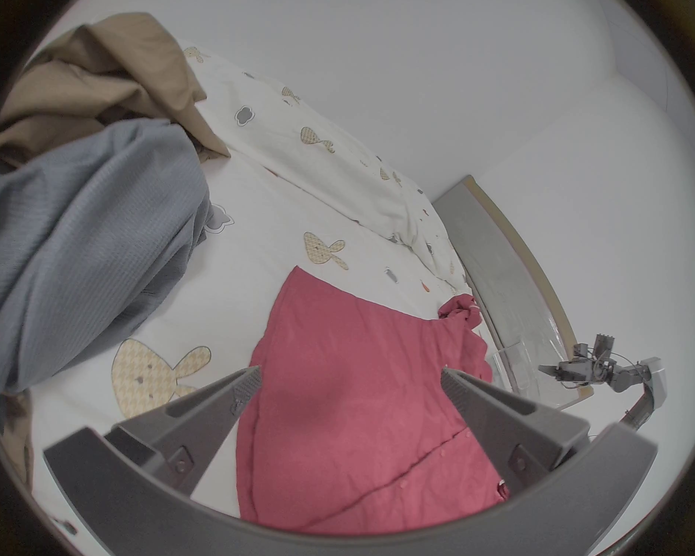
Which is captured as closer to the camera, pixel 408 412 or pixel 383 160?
pixel 408 412

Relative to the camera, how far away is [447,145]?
0.85m

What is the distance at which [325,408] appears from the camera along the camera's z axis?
0.499 feet

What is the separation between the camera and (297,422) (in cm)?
13.1

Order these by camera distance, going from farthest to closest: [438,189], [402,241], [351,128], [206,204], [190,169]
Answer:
[438,189] > [351,128] > [402,241] > [206,204] > [190,169]

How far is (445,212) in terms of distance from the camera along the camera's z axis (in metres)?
1.21

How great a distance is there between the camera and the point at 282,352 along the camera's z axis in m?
0.16

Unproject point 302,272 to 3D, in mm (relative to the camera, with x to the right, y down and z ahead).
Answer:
(-55, -7, 232)

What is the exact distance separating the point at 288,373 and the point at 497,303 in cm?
113.4

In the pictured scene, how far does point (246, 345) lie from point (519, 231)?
4.697 feet

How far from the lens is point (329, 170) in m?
0.37

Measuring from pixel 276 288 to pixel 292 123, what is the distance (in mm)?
355

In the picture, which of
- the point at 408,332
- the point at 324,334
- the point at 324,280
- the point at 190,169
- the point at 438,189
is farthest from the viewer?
the point at 438,189

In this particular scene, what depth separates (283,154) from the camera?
0.32m

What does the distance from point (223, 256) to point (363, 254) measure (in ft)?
0.82

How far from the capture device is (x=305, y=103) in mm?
544

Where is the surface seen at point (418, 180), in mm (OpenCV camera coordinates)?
(441, -602, 1065)

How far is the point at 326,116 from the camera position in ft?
2.04

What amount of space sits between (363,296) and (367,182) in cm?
27.7

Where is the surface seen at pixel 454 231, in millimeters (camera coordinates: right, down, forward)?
(709, -308, 1148)

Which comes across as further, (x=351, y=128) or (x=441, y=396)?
(x=351, y=128)

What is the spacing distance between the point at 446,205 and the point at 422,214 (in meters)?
0.58

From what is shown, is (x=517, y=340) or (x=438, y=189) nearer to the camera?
(x=517, y=340)
